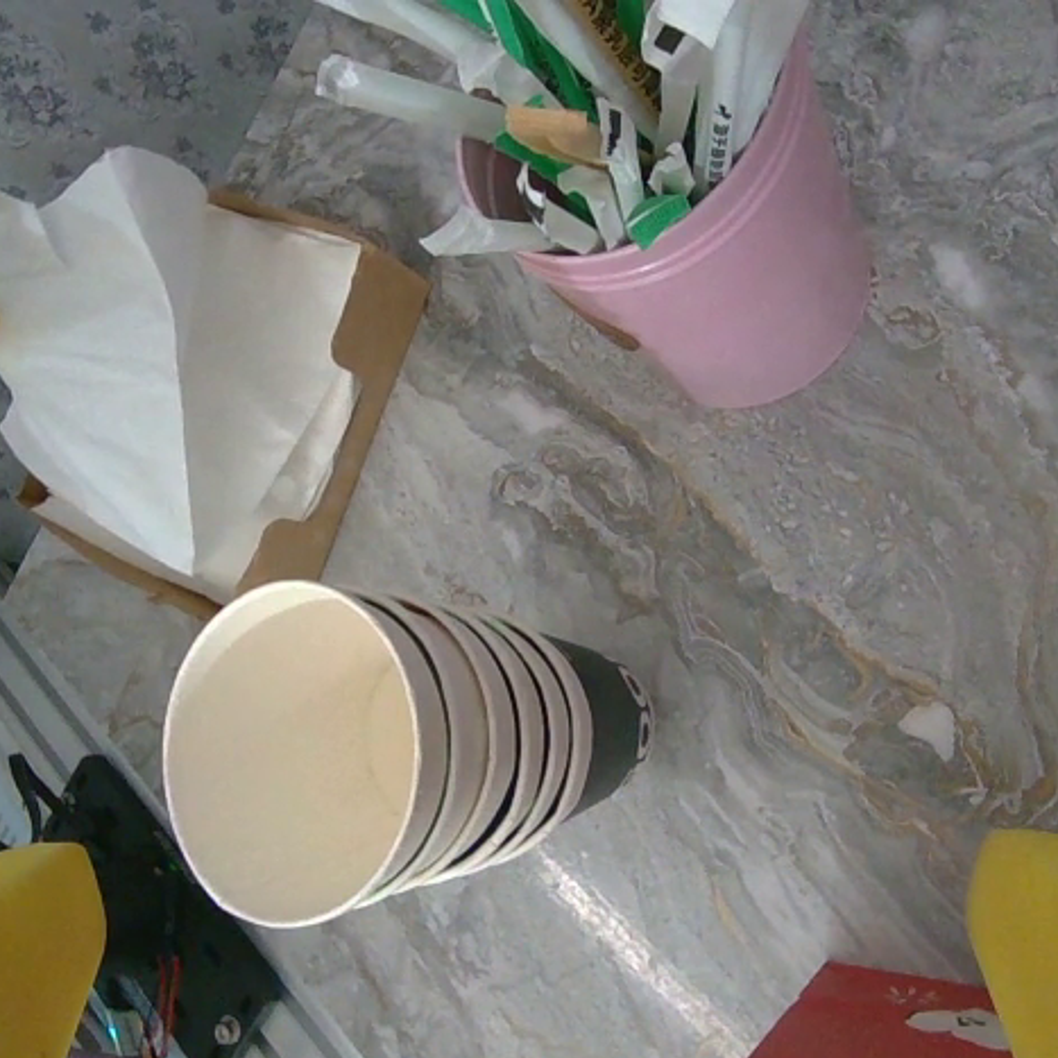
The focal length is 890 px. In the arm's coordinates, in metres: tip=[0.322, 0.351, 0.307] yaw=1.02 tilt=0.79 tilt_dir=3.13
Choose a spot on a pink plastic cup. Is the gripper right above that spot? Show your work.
Pink plastic cup: at (746, 300)
Where the gripper would land: (878, 771)
Gap right in the picture ~ -0.014 m
Gap up in the picture ~ 0.155 m
Picture right, in the arm's axes = (cos(yaw), sin(yaw)) = (cos(1.02), sin(1.02)) = (0.523, 0.852)
Picture up, in the arm's axes = (-sin(yaw), cos(yaw)) = (-0.852, 0.523)
Move = gap right * picture right + gap up * picture up = -0.014 * (0.523, 0.852) + 0.155 * (-0.852, 0.523) = (-0.139, 0.069) m
Target = tip + move = (0.322, 0.351) + (-0.139, 0.069) = (0.183, 0.420) m
Distance to move = sqrt((-0.139)**2 + 0.069**2) = 0.155 m
Lined up (within 0.02 m)? 0.155 >= 0.02, so no
